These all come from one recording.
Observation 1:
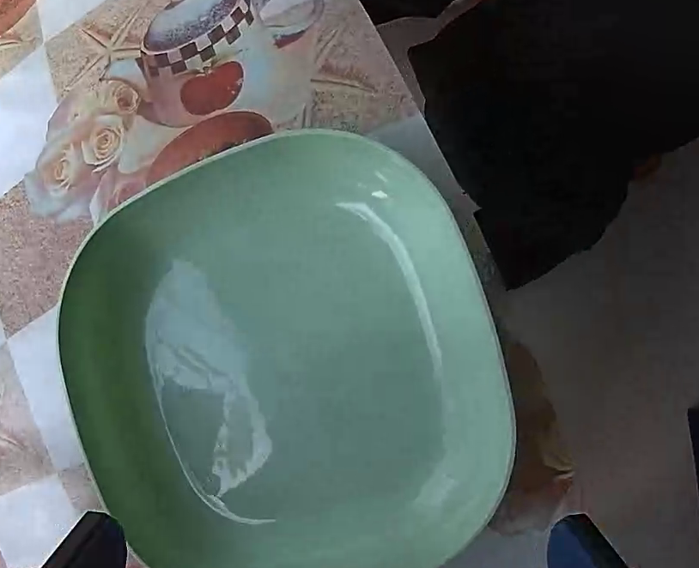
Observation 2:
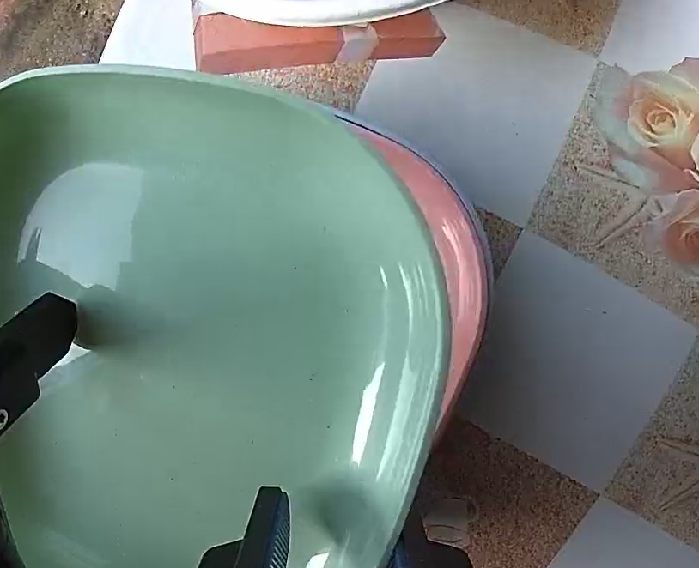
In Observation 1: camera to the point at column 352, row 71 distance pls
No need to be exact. Approximately 18 cm.
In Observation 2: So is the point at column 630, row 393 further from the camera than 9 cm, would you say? Yep.
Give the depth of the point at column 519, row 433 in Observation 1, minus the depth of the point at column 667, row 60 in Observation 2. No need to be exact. 4 cm.
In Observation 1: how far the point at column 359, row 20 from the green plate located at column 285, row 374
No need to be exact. Approximately 13 cm.
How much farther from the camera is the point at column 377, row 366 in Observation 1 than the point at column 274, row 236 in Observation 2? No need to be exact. 4 cm.
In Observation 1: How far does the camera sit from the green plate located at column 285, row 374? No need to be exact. Approximately 16 cm.
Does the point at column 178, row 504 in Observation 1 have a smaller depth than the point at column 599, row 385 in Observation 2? Nope.
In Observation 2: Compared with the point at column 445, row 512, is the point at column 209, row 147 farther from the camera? Nope.
